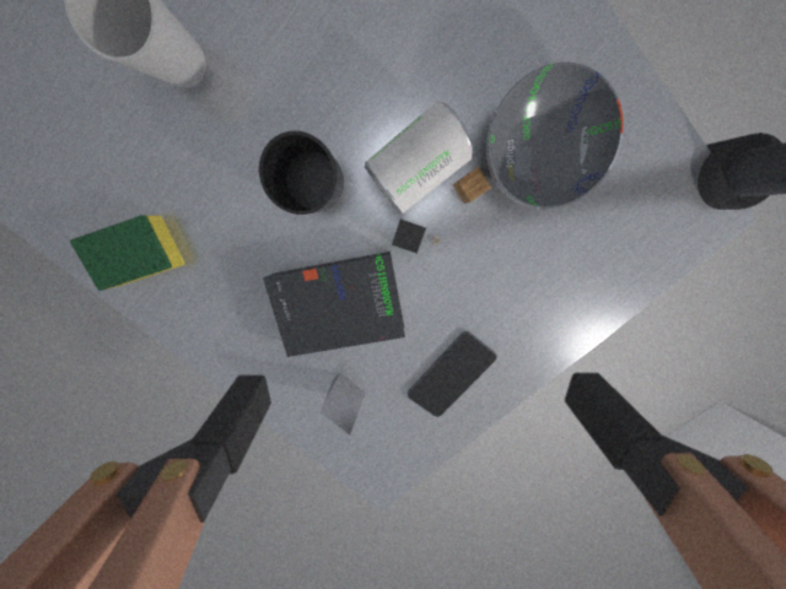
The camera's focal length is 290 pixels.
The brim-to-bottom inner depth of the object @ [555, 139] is 1.9 in.
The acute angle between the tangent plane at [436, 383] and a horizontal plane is 0°.
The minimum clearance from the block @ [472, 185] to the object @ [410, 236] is 2.4 in.
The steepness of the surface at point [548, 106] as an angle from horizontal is 35°.
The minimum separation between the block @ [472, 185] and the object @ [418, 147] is 0.4 in.
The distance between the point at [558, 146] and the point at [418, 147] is 7.7 in.
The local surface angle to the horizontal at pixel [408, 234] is 0°.
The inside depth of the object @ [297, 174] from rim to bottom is 2.5 in.
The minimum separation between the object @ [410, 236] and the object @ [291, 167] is 3.2 in.
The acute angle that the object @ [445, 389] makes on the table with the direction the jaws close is 51°.
